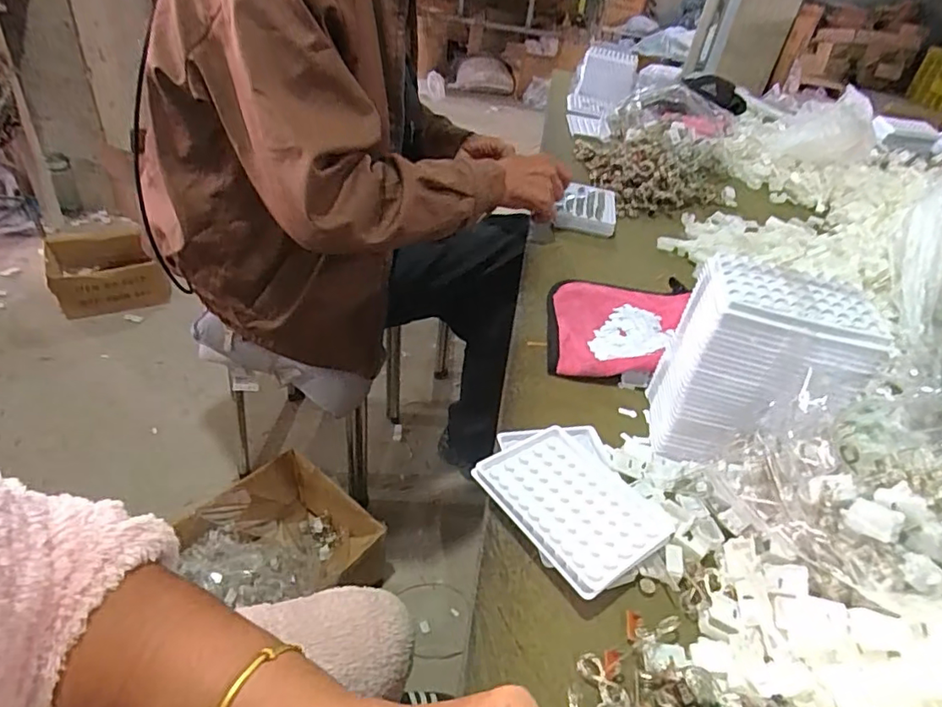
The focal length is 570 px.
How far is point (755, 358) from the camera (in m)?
0.440
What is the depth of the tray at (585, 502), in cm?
44.5
